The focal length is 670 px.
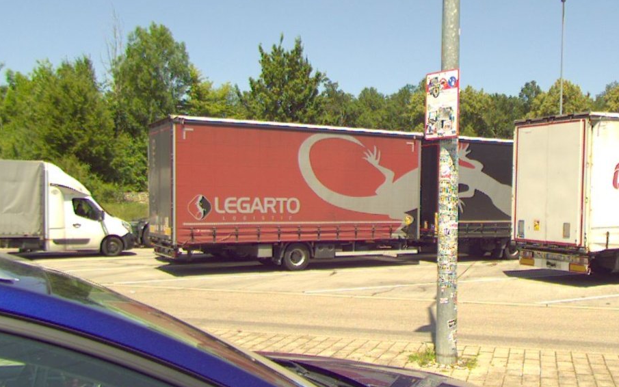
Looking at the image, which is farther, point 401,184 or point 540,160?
point 401,184

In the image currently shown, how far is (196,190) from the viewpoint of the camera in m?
17.9

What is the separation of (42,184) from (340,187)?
10.2 m

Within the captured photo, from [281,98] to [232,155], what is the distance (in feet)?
92.0

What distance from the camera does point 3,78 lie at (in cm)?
4881

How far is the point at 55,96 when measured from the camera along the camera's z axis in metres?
38.7

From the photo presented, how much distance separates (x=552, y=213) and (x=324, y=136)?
6.77 m

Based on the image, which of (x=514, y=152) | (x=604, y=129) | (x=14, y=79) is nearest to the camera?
(x=604, y=129)

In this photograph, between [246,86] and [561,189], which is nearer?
[561,189]

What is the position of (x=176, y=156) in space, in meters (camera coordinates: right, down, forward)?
(-3.40, -0.91, 17.69)

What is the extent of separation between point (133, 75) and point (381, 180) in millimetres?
25778

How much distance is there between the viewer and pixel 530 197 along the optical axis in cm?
1694

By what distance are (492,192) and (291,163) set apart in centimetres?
753

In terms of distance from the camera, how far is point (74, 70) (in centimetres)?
4586

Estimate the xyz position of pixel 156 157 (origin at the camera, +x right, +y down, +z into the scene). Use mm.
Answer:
(-4085, -915, 18677)

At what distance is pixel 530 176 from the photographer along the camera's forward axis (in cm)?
1700

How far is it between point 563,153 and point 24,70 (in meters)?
40.7

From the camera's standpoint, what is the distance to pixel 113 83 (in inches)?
1826

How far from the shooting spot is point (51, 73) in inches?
1546

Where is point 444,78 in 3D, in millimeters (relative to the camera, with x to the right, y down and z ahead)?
(1293, -1048, 6389)

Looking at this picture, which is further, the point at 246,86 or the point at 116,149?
the point at 246,86

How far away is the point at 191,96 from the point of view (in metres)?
42.2

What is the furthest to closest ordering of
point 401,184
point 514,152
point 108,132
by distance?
point 108,132, point 401,184, point 514,152
